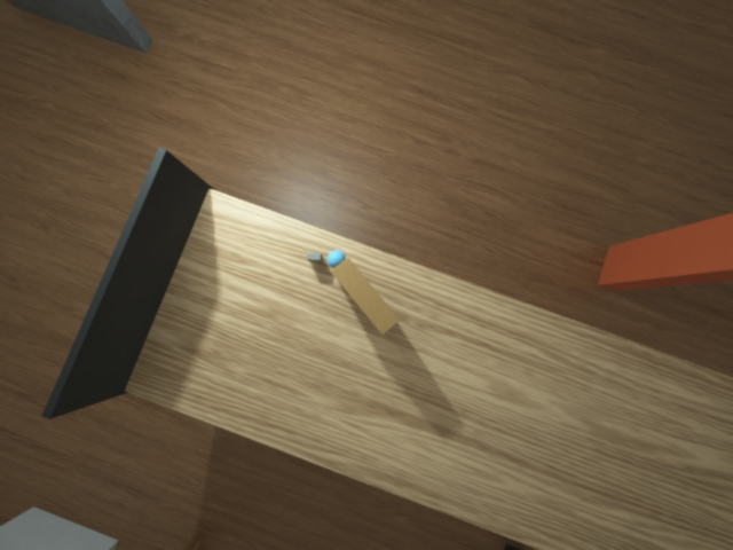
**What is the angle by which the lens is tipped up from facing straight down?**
~6°.

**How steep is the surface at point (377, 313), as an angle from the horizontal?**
~0°.

